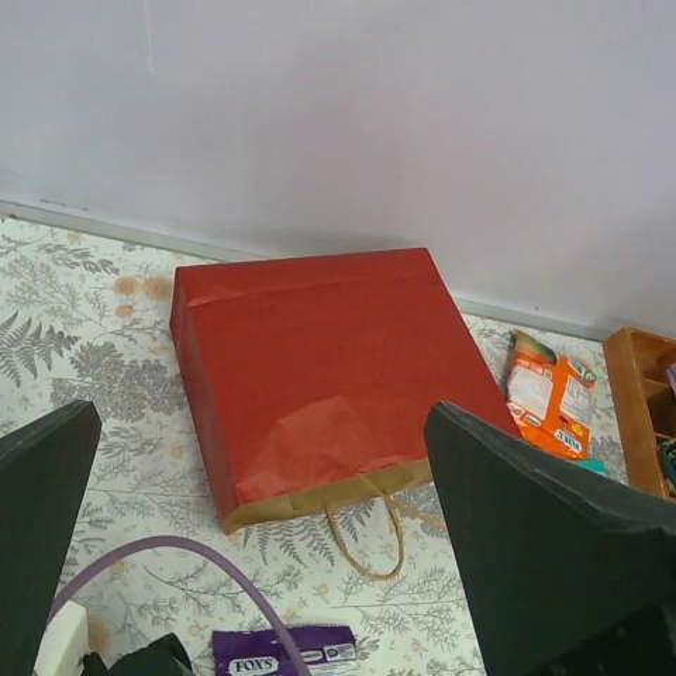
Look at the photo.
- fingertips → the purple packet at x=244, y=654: 17.5 inches
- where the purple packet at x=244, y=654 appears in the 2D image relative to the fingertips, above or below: below
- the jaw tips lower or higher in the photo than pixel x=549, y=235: lower
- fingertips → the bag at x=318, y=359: 15.9 inches
